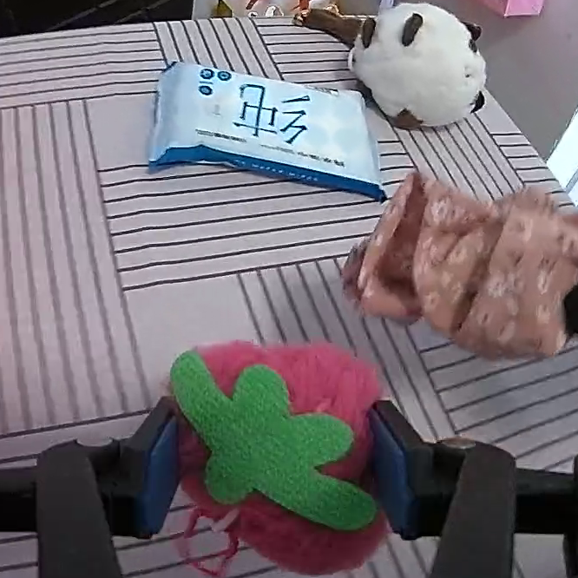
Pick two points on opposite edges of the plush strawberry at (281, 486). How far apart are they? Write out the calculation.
Physical span ~ 5.2 cm
Endpoints: (273, 344), (287, 570)
Apparent span = sqrt((287 - 273)**2 + (570 - 344)**2) = 226 px
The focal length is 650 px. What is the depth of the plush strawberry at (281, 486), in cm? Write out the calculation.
Depth = focal length * physical span / apparent span = 650 * 5.2 / 226 = 15.0 cm
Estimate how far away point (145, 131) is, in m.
0.338
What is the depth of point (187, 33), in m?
0.399
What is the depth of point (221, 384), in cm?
14.4
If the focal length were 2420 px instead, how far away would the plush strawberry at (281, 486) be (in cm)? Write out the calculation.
Depth = focal length * physical span / apparent span = 2420 * 5.2 / 226 = 55.7 cm
